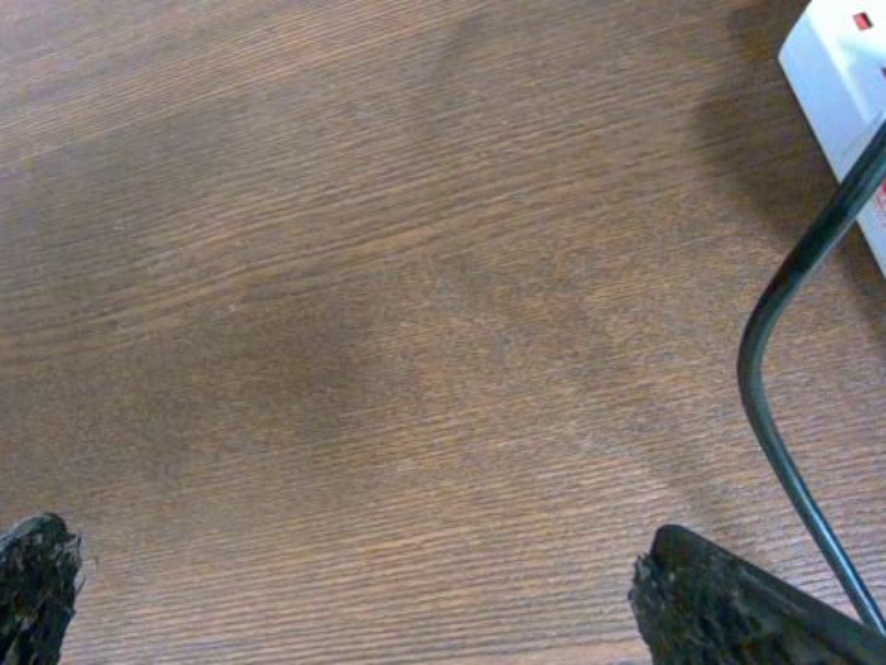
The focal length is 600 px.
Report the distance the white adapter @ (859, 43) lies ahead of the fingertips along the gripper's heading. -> 14.3 centimeters more.
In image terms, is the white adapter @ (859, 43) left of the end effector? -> no
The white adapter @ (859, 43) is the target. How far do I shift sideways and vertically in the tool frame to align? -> Move 16.0 centimeters right and 7.6 centimeters up.
